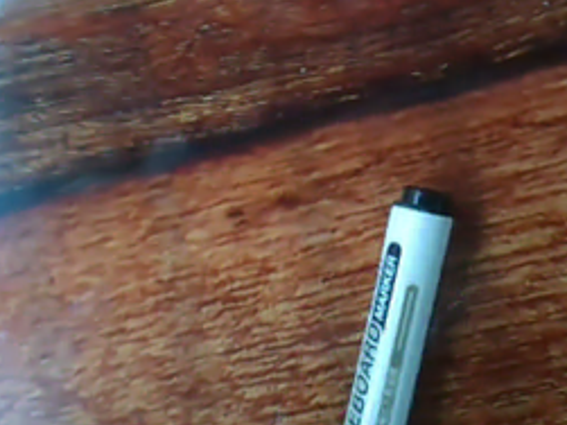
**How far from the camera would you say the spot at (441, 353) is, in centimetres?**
Estimated at 26.0 cm.

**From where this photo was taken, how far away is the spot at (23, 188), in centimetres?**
Somewhere near 28.7 cm.

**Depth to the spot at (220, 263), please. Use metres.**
0.274 m, roughly.

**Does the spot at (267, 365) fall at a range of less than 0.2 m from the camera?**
no

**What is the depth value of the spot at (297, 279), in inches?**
Depth: 10.6 in.

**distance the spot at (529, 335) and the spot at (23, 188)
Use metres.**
Roughly 0.142 m in a straight line.

